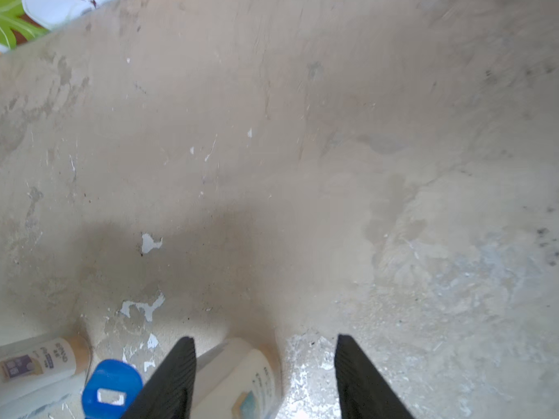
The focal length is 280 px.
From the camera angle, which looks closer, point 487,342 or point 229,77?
point 487,342

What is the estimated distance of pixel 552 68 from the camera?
0.213 meters

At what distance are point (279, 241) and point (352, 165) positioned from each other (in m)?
0.093

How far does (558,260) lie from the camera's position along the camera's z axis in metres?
0.204

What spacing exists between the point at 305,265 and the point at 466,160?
15.1 centimetres

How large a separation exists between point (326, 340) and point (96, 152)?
349mm

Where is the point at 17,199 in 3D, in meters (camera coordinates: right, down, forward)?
(-0.397, -0.014, 0.393)

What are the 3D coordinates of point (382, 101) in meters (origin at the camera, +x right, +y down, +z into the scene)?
(0.091, -0.090, 0.247)

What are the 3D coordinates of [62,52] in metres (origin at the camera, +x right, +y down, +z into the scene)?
(-0.333, -0.225, 0.392)

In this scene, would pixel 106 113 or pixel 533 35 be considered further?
pixel 106 113

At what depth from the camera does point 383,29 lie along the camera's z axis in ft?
0.826

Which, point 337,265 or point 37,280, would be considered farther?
point 37,280

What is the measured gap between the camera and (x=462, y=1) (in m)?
0.234

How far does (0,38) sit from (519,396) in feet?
2.666

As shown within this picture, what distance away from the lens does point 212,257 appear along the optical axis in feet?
0.932

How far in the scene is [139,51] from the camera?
0.343m

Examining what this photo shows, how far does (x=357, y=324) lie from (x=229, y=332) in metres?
0.121

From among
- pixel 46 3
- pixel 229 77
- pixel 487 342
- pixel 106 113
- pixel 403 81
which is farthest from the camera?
pixel 46 3

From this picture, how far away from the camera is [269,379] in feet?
0.733

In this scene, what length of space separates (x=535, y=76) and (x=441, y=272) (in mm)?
155

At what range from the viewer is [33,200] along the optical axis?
381 millimetres

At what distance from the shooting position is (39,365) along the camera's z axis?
0.271 metres

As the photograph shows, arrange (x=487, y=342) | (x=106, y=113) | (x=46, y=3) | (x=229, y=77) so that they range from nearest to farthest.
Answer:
(x=487, y=342), (x=229, y=77), (x=106, y=113), (x=46, y=3)
